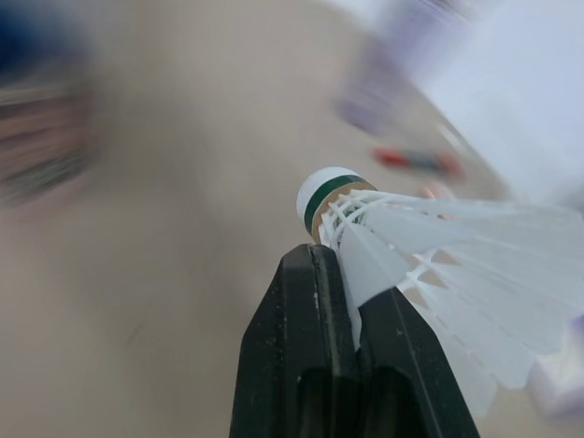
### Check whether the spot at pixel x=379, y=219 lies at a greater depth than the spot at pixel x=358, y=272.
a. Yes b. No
a.

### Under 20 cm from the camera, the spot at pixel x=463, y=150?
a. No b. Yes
a.

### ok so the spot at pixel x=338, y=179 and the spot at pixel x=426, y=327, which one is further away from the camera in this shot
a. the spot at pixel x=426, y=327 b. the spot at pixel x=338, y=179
b.

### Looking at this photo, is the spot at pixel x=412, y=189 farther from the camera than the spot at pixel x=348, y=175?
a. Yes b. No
a.

